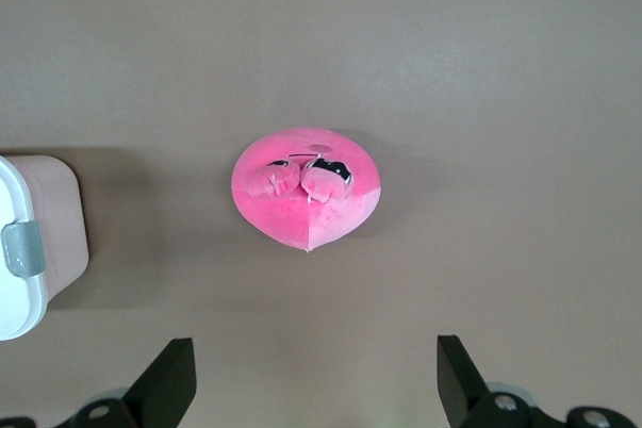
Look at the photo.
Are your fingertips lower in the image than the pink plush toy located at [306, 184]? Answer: Yes.
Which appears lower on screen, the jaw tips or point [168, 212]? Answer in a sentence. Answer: The jaw tips are lower in the shot.
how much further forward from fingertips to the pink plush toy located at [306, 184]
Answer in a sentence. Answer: Projected onto the approach axis, the distance from the fingertips to the pink plush toy located at [306, 184] comes to 0.272 m.
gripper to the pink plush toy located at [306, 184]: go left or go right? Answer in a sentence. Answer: To bring the tool in line with the pink plush toy located at [306, 184], nudge it left.
